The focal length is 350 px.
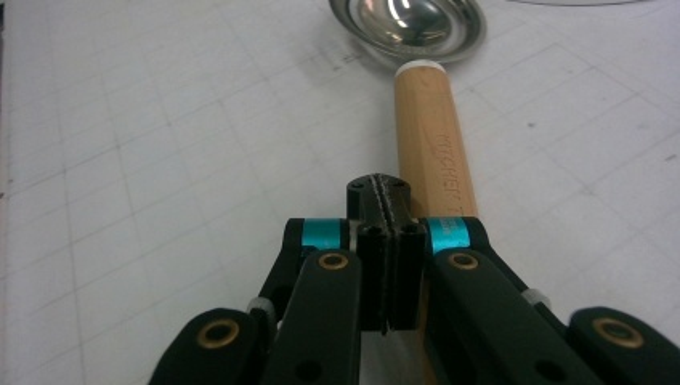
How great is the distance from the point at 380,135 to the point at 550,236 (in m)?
0.068

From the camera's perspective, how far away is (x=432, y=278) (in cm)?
6.8

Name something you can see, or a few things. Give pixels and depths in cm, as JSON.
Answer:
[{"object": "steel scoop", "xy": [409, 24], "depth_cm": 16.3}]

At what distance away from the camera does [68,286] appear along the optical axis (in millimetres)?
119

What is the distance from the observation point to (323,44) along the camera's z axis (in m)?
0.172

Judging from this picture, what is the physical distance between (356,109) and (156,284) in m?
0.099

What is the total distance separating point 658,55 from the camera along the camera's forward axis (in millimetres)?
142

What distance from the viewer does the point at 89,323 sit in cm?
11.1

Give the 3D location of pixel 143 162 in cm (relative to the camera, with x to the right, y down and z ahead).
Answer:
(-8.2, -1.2, 14.4)

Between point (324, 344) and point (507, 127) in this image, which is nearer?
point (324, 344)

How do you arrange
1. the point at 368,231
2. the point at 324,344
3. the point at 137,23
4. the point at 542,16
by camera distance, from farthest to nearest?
the point at 137,23
the point at 542,16
the point at 368,231
the point at 324,344

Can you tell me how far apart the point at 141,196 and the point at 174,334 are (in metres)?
0.058

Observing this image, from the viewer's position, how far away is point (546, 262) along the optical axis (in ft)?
0.340

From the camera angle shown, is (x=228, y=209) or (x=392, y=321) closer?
(x=392, y=321)

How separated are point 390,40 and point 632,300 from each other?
13.1 cm

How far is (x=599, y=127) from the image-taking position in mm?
127

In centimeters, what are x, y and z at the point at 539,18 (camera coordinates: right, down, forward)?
(9.5, -8.2, 16.4)

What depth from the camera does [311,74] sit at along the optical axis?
0.161 m
